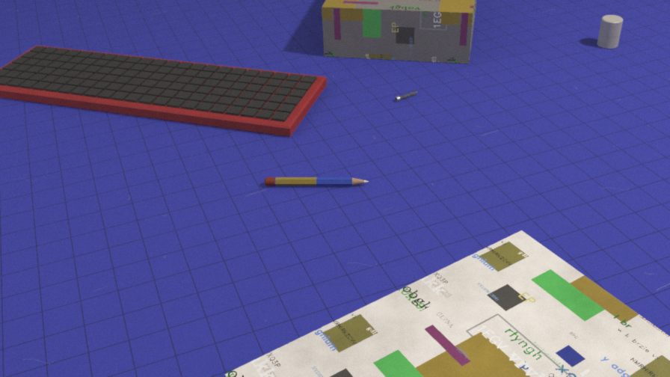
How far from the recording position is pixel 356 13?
0.928 m

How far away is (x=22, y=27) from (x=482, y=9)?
2.329 feet

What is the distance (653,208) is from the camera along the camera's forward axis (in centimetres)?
67.1

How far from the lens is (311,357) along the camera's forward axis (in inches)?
21.17

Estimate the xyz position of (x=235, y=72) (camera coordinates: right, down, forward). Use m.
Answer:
(-0.126, -0.146, 0.905)

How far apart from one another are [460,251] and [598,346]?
143 millimetres

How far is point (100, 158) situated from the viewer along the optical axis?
782mm

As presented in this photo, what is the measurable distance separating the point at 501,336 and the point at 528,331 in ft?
0.071

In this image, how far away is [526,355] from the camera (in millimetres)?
531

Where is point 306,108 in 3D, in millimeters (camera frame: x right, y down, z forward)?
(-33, -94, 840)

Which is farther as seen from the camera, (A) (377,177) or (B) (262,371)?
(A) (377,177)

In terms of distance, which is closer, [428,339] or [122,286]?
[428,339]

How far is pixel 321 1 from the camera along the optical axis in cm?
114.7

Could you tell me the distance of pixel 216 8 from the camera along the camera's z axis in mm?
1138

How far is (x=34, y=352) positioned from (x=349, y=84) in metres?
0.503

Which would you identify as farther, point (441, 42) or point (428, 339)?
point (441, 42)

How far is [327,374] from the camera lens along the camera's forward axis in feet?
1.718
